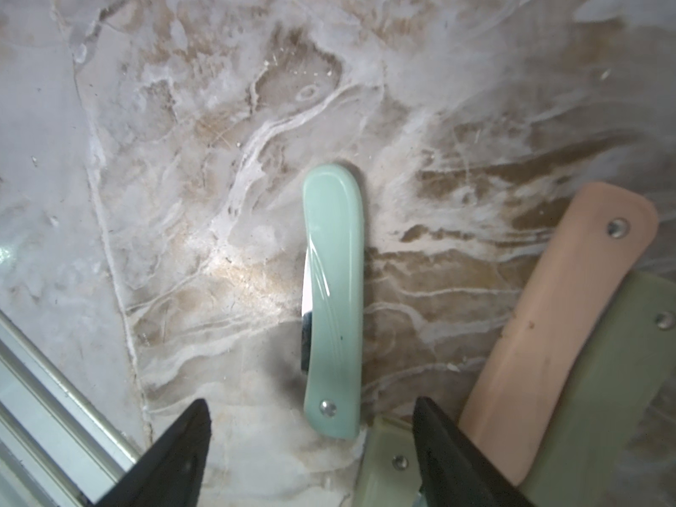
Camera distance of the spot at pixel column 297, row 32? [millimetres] about 110 millimetres
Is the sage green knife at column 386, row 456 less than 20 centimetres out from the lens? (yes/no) yes
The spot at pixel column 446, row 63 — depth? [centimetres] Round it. about 10 centimetres
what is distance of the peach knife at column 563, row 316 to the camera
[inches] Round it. about 4 inches
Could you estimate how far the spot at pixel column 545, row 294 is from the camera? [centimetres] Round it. about 10 centimetres
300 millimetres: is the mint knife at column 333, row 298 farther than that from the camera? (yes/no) no
